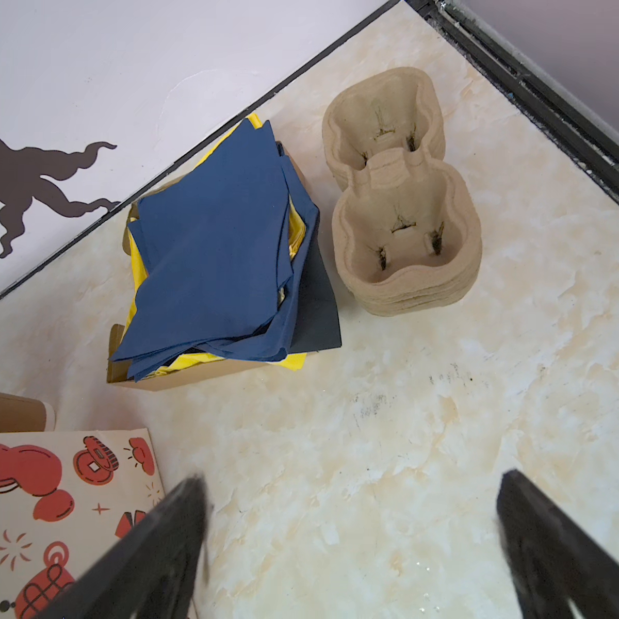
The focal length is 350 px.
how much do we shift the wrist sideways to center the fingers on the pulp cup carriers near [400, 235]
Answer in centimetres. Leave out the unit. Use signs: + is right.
+4.7
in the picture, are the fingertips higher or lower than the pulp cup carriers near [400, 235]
lower
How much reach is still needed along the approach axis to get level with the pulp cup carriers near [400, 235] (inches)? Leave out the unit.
9.0
